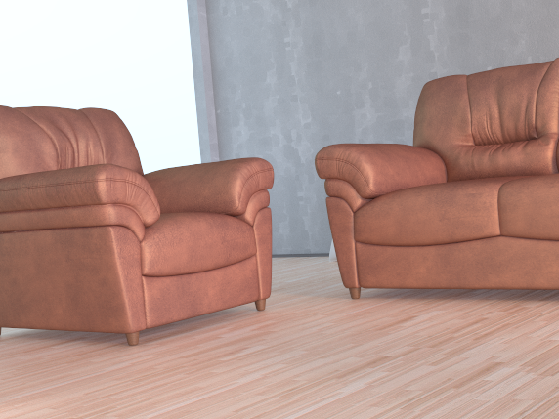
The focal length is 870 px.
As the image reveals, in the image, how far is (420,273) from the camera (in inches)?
133

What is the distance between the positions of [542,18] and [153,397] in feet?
11.5

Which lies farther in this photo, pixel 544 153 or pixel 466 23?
pixel 466 23

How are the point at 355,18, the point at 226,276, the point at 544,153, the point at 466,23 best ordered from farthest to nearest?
the point at 355,18 > the point at 466,23 > the point at 544,153 > the point at 226,276

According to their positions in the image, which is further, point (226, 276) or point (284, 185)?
point (284, 185)

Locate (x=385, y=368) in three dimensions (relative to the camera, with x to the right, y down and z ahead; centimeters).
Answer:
(28, 42, 227)

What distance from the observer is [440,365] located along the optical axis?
225 centimetres

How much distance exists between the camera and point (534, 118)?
3.78 metres

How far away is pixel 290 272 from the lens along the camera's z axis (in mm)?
4964

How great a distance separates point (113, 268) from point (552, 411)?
5.27ft

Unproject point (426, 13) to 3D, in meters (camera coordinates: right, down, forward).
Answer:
(0.89, -1.18, 5.21)

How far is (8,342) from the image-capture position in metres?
3.28

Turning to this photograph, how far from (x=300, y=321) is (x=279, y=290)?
0.99m

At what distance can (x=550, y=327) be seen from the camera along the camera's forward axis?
263cm

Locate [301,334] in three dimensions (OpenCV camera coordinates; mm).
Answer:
(74, 418, 2893)

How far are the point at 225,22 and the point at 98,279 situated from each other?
11.8 ft

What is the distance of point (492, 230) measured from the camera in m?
3.19

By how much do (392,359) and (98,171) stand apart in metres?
1.16

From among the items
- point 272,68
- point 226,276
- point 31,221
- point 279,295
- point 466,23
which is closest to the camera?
point 31,221

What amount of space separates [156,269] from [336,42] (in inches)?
119

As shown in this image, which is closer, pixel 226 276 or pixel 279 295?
pixel 226 276

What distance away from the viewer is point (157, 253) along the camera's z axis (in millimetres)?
3008

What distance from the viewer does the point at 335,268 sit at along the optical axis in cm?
496
